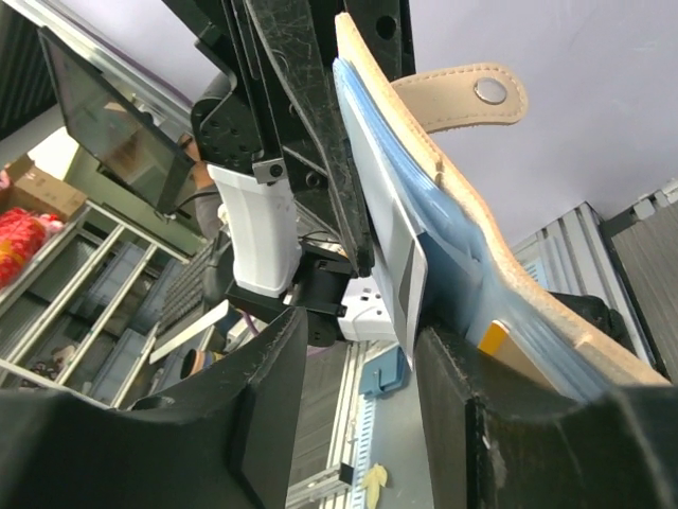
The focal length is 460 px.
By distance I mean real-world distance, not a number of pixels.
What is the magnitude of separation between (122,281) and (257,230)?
3.947m

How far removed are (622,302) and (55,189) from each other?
163.57 inches

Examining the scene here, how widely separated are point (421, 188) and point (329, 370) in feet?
3.294

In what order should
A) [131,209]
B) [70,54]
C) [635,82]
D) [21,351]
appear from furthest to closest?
1. [131,209]
2. [21,351]
3. [635,82]
4. [70,54]

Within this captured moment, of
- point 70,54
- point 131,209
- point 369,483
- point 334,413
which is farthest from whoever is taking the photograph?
point 131,209

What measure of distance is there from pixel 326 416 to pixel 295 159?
850 millimetres

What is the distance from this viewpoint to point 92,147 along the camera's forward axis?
2.416 feet

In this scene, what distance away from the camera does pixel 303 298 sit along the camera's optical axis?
47.7 centimetres

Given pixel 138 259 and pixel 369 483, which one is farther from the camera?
pixel 138 259

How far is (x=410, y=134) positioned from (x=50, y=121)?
16.050ft

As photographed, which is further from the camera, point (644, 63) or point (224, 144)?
point (644, 63)

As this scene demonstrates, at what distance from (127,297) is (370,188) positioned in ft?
13.828

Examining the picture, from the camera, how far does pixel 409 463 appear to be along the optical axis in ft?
2.204

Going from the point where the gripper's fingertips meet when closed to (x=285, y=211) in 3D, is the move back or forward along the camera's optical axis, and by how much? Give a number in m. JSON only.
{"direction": "forward", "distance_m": 0.249}

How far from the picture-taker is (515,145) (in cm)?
63.9

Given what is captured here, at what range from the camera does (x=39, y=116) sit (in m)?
4.132

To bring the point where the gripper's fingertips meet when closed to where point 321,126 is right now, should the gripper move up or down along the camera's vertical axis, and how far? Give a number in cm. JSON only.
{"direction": "up", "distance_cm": 6.1}

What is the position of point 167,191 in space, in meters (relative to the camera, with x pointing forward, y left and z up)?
(0.685, 0.248, 0.092)

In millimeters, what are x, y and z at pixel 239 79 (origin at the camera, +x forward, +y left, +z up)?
(270, 57, 102)

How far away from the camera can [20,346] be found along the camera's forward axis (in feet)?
10.759

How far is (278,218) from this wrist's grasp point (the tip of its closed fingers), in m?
0.257

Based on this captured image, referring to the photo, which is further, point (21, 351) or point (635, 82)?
point (21, 351)

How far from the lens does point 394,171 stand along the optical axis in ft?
0.351

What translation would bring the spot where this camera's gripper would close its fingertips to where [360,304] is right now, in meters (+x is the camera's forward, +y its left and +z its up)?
(0.317, -0.016, -0.031)

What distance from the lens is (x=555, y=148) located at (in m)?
0.630

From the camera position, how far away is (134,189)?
30.84 inches

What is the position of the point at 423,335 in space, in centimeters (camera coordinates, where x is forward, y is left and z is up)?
(11.8, -2.2, -2.1)
